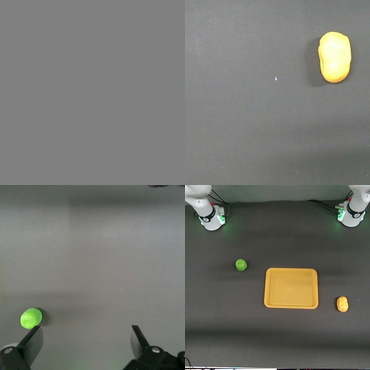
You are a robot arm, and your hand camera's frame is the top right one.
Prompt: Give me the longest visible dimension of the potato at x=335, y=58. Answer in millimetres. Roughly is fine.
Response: 94 mm.

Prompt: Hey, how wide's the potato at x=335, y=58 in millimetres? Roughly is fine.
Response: 59 mm.

